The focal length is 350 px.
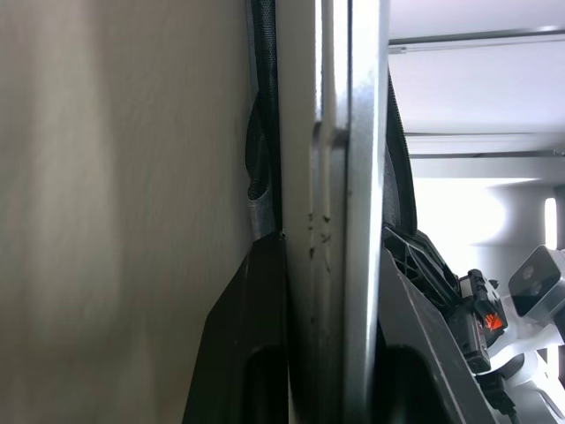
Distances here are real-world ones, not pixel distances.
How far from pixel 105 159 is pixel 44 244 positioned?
0.78 inches

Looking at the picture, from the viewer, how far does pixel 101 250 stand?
0.069 metres

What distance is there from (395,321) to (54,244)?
6.3 cm

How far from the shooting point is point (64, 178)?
0.210 ft

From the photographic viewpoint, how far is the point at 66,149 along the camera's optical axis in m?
0.064

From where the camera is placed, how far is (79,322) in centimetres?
6.6

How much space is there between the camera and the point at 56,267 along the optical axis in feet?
0.206

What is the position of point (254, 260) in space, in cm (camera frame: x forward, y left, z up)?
(7.3, 0.6, -1.0)

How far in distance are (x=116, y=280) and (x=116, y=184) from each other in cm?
2.0

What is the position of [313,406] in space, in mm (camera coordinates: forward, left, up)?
(64, -6, -36)

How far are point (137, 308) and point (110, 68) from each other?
5.1 cm

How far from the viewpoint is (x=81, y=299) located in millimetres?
66

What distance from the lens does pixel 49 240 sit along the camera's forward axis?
62 millimetres

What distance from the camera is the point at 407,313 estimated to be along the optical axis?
64 mm

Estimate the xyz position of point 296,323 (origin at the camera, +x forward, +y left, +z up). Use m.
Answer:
(0.068, -0.003, -0.022)

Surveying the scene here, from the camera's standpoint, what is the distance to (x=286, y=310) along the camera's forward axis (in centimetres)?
6.6
